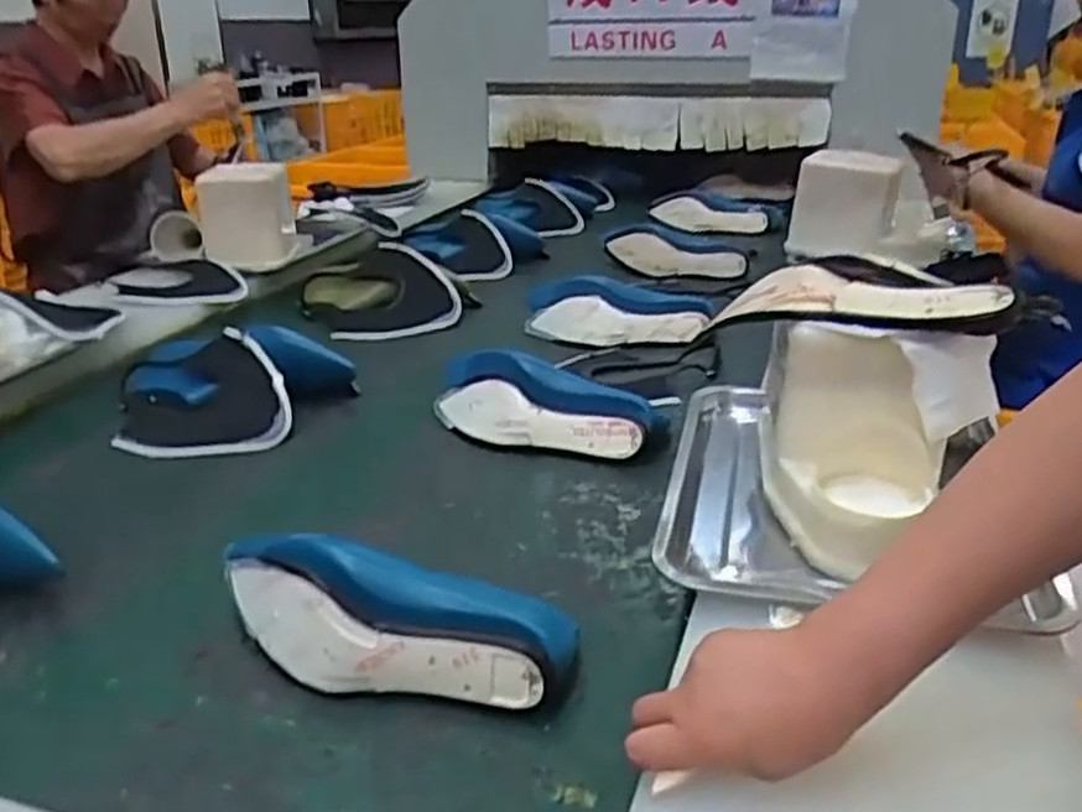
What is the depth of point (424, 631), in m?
0.608
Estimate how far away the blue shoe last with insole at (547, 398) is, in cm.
102.3
